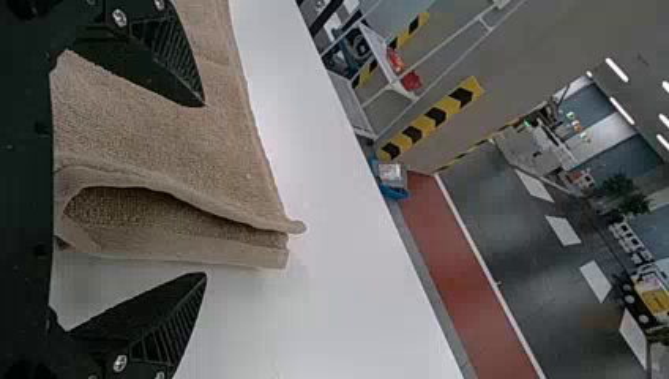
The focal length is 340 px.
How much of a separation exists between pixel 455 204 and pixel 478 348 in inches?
51.95

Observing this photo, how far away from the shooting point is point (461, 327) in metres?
2.00

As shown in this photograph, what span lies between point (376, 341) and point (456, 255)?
2.37 metres

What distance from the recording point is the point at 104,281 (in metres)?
0.18

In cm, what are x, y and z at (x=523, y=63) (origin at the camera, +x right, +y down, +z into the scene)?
(104.1, -70.5, 193.0)

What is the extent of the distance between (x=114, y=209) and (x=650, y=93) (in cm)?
1015.5

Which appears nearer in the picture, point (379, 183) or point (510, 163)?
point (379, 183)

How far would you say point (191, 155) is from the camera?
239mm

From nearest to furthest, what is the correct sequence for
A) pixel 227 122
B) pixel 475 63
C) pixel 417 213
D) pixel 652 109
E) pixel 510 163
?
pixel 227 122, pixel 475 63, pixel 417 213, pixel 510 163, pixel 652 109

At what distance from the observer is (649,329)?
6.40 metres

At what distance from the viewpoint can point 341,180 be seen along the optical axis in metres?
0.41

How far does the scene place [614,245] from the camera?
10765mm

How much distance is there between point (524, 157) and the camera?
20.573 feet

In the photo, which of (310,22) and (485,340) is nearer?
(485,340)

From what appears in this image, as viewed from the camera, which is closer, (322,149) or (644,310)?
(322,149)

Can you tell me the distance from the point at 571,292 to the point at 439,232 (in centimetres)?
308.2

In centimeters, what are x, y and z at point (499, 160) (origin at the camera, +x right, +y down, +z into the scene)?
(265.0, -46.1, 566.6)

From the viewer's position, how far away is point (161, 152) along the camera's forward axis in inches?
8.77

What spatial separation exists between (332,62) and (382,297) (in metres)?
2.59

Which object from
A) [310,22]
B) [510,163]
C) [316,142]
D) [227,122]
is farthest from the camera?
[510,163]

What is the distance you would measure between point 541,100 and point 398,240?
247.7 cm

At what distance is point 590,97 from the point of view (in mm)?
10569

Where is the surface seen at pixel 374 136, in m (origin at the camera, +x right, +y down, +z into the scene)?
(0.242, -0.355, 2.371)
